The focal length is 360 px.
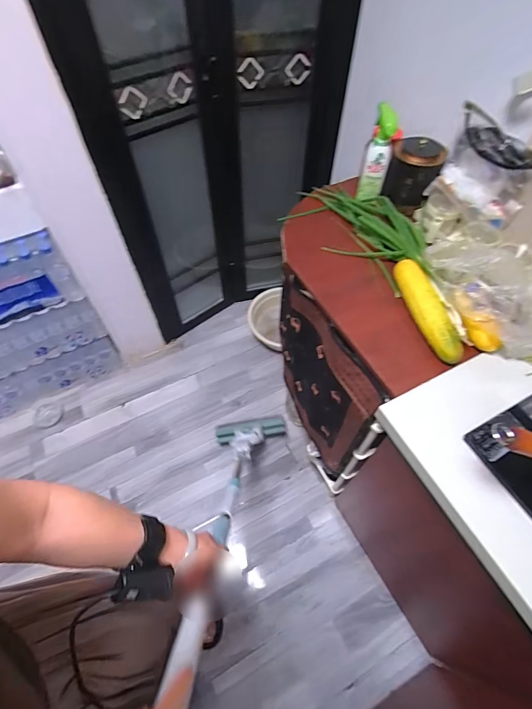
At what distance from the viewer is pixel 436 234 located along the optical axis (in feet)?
2.907

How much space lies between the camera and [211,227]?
4.883ft

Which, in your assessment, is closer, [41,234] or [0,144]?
[0,144]

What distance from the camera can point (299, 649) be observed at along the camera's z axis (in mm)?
1079

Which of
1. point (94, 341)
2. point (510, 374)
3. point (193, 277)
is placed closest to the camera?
point (510, 374)

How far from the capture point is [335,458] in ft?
3.432

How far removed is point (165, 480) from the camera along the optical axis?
1.331 m

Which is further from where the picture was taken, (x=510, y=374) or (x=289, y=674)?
(x=289, y=674)

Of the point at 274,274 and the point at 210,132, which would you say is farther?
the point at 274,274

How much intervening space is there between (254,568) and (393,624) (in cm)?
45.1

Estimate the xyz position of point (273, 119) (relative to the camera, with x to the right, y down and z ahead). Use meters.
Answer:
(0.024, -0.775, 1.177)

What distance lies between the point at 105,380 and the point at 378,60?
1627mm

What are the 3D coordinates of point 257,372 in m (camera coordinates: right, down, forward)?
(-0.036, 0.080, 1.566)

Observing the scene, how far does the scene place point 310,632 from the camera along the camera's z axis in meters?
1.101

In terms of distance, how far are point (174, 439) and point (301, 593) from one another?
0.697 m

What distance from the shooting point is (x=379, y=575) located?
1.146m

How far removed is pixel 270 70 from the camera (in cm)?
104.4

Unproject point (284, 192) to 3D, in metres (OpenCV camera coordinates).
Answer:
(0.080, -0.718, 1.581)

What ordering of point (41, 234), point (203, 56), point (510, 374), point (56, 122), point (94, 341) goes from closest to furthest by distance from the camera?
1. point (510, 374)
2. point (56, 122)
3. point (203, 56)
4. point (41, 234)
5. point (94, 341)

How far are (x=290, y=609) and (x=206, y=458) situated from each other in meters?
0.564

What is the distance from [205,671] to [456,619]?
706mm

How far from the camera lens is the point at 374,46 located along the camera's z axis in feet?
4.042

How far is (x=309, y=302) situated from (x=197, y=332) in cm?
90.9
